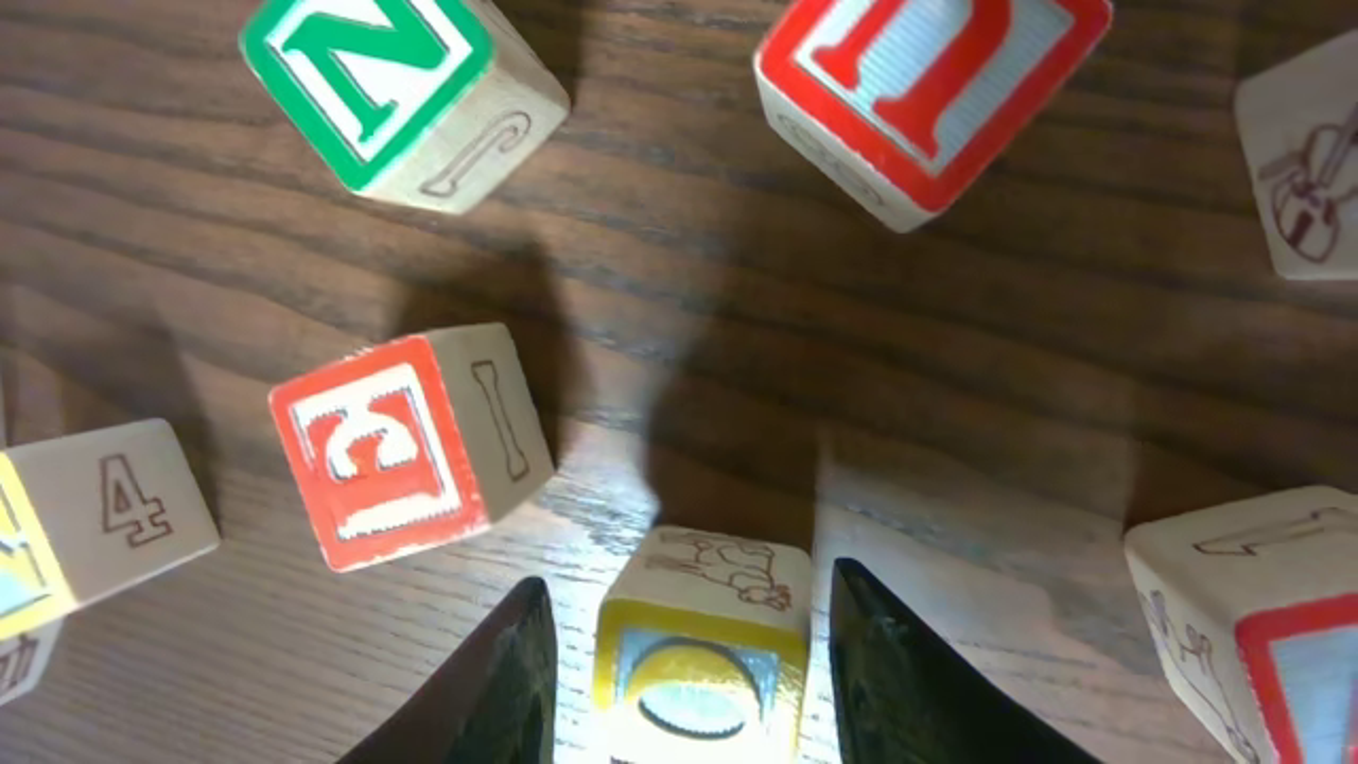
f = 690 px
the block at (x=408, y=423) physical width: 38 mm
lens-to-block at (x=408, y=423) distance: 99 mm
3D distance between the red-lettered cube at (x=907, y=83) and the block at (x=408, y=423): 80 mm
